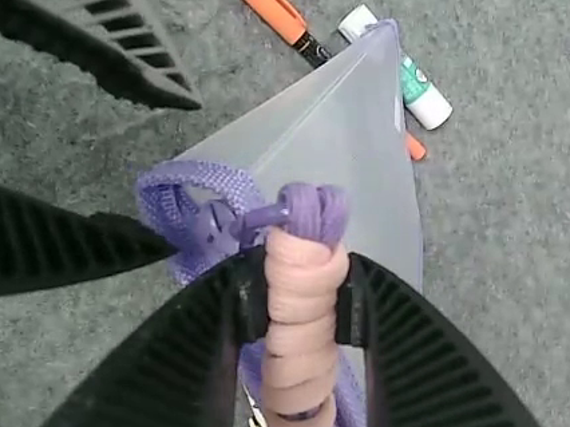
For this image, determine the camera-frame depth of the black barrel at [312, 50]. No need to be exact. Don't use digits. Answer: Thirty-three centimetres.
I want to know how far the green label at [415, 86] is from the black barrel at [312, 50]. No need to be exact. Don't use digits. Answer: Six centimetres.
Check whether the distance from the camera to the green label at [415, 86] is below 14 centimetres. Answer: No.
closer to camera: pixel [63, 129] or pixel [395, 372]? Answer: Pixel [395, 372].
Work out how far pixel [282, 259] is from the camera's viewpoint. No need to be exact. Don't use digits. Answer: Twelve centimetres.
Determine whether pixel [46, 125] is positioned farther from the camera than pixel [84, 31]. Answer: Yes.
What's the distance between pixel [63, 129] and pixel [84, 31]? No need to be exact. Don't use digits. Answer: Twenty centimetres.
